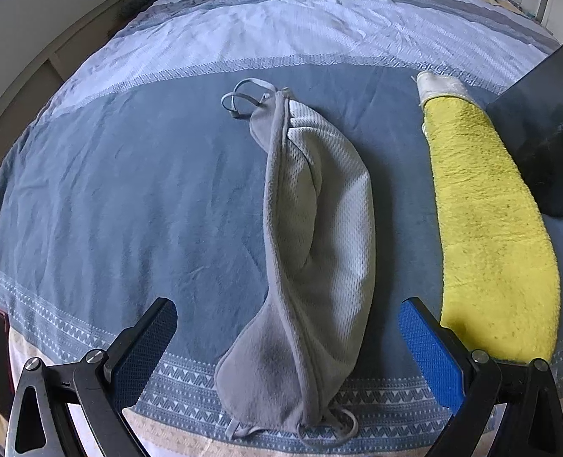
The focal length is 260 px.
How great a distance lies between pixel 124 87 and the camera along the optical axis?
0.909 ft

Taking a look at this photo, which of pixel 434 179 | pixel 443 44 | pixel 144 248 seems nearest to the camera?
pixel 434 179

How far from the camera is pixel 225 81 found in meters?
0.237

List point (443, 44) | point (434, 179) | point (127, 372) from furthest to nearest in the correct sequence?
point (443, 44), point (434, 179), point (127, 372)

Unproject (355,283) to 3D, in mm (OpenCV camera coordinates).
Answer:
(37, 27, 125)

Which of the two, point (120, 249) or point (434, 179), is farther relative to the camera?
point (120, 249)

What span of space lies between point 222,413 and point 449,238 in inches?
6.35

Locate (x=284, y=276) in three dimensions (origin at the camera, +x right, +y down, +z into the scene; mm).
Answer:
(1, 22, 121)

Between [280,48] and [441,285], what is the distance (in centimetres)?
29.4

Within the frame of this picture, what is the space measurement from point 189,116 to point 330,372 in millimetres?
231

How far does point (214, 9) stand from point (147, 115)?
36.7 centimetres

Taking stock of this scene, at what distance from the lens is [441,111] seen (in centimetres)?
12.8

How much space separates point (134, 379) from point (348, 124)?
0.676 feet

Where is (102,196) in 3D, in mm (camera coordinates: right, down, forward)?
(-158, -28, 192)

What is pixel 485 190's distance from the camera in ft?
0.355

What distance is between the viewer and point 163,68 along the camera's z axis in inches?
11.01

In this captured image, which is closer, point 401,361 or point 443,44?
point 401,361

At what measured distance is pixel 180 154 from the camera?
19.8 cm

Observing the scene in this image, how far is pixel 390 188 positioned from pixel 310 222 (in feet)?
0.221

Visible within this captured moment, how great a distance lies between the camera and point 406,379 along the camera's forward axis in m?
0.114

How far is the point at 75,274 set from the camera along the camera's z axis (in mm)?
163

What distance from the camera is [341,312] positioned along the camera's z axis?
0.121 metres

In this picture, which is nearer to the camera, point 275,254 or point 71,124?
point 275,254
